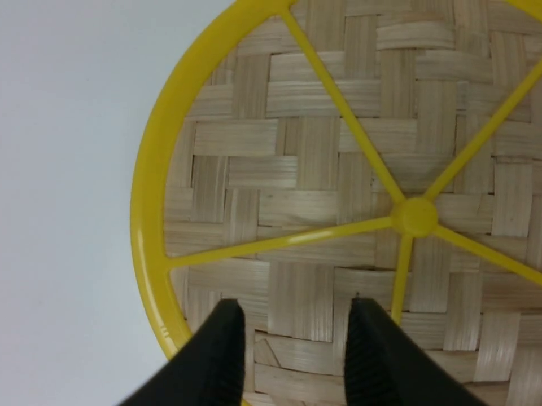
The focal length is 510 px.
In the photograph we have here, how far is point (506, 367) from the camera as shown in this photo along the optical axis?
0.190 m

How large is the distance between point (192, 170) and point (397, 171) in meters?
0.081

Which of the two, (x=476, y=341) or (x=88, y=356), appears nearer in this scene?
(x=476, y=341)

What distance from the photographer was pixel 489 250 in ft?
0.614

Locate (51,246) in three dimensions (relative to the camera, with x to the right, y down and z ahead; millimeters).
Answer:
(-98, 19, 232)

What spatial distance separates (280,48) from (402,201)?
8.0cm

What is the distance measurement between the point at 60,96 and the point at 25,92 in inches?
0.64

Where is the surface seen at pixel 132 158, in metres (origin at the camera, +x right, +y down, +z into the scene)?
(-0.062, -0.020, 0.231)

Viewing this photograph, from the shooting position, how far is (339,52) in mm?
202

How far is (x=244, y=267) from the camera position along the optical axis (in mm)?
198

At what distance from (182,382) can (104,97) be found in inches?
7.13

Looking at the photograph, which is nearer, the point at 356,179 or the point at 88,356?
the point at 356,179

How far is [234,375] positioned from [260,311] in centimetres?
9.8

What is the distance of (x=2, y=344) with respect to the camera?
231 millimetres

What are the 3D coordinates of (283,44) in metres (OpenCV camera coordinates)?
(0.005, -0.064, 0.208)

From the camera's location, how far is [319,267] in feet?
0.628

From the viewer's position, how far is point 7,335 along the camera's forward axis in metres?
0.231

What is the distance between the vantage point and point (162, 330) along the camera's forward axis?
204mm

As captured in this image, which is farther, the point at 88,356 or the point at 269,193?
the point at 88,356

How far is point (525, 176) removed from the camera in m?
0.191

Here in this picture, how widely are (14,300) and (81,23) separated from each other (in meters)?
0.128
